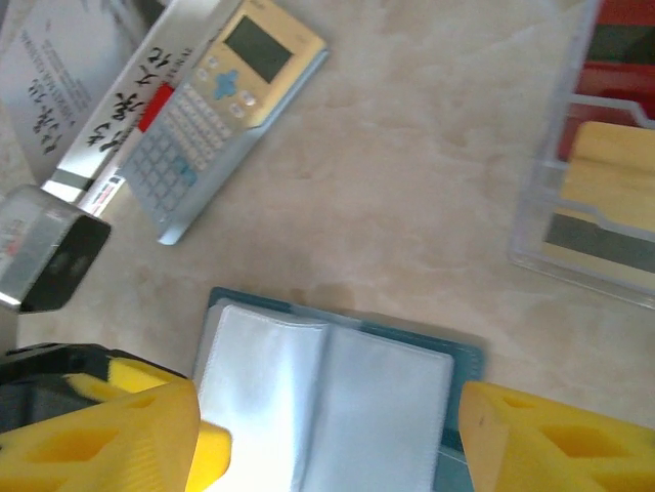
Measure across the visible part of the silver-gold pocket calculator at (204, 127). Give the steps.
True span ≈ 15.4 cm
Edge pixels: (142, 204), (293, 18)
Apparent span = sqrt((293 - 142)^2 + (204 - 18)^2) = 240 px
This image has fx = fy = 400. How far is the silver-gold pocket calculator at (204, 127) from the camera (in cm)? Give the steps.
Depth = focal length * true span / apparent span = 400 * 15.4 / 240 = 25.7 cm
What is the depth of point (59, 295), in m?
0.161
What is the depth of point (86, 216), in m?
0.154
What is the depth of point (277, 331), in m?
0.213
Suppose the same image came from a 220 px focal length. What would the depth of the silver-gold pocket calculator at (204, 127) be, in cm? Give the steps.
Depth = focal length * true span / apparent span = 220 * 15.4 / 240 = 14.1 cm
